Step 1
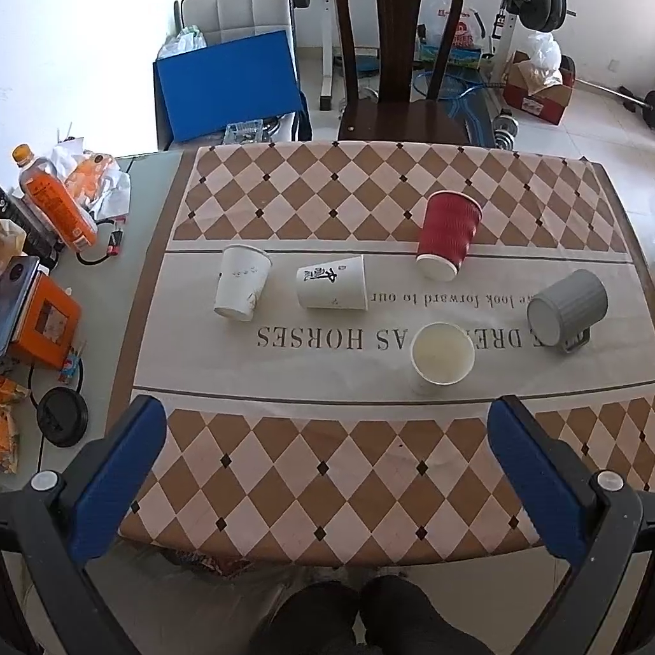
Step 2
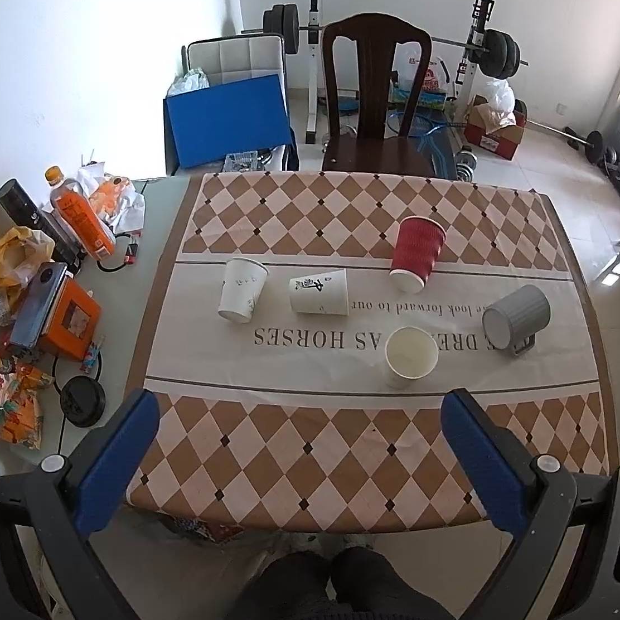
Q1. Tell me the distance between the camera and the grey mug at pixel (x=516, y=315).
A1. Somewhere near 0.460 m.

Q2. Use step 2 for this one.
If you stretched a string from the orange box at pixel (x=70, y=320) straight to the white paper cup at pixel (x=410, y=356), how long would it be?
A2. About 0.548 m.

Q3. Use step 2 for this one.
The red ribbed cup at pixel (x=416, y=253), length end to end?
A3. About 0.135 m.

